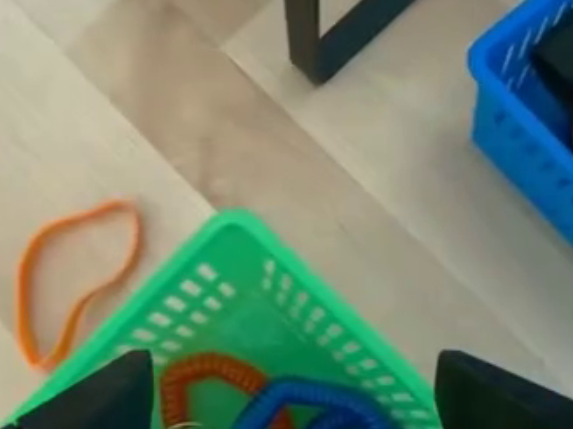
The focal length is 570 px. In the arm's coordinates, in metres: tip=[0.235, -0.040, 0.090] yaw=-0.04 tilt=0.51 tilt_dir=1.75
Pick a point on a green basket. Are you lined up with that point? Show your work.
Green basket: at (252, 283)
Going straight down, the gripper lands at: (311, 369)
Offset right in the picture ~ -0.020 m
Offset up in the picture ~ 0.030 m
Picture right, in the arm's axes = (cos(yaw), sin(yaw)) = (cos(-0.04), sin(-0.04)) = (0.999, -0.040)
Picture up, in the arm's axes = (-sin(yaw), cos(yaw)) = (0.040, 0.999)
Move = offset right * picture right + offset up * picture up = -0.020 * (0.999, -0.040) + 0.030 * (0.040, 0.999) = (-0.019, 0.031) m
Target = tip + move = (0.235, -0.040) + (-0.019, 0.031) = (0.216, -0.009) m
Distance to move = sqrt((-0.019)**2 + 0.031**2) = 0.036 m
Lined up (within 0.02 m)? 0.036 >= 0.02, so no
